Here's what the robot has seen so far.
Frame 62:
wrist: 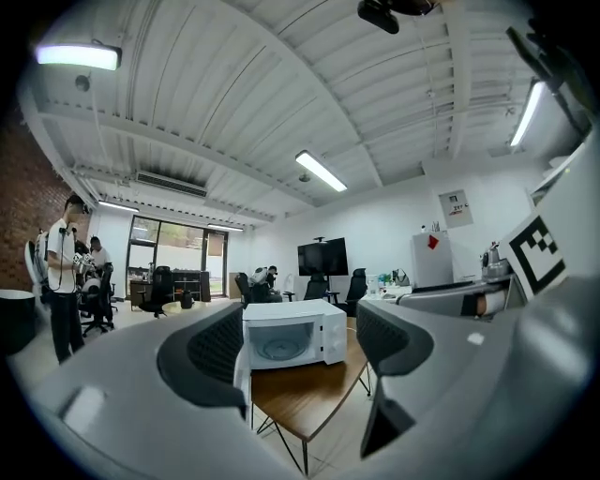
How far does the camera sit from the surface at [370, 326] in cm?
Approximately 6.7 centimetres
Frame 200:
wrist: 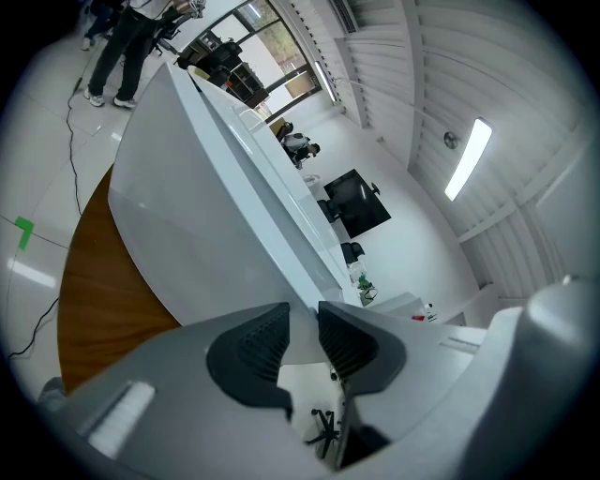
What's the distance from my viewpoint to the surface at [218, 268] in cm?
Approximately 9.9 centimetres
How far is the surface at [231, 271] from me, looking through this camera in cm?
Approximately 9.7 centimetres
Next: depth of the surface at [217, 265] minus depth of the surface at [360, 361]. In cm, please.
Approximately 4.5 centimetres
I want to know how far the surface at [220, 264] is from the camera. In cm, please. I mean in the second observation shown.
Approximately 9.7 centimetres
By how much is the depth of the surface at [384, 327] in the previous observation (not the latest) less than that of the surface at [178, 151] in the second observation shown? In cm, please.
2.2 centimetres
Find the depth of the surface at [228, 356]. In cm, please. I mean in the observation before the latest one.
Approximately 6.0 centimetres
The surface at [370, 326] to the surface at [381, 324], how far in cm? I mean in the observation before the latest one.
Approximately 1.2 centimetres
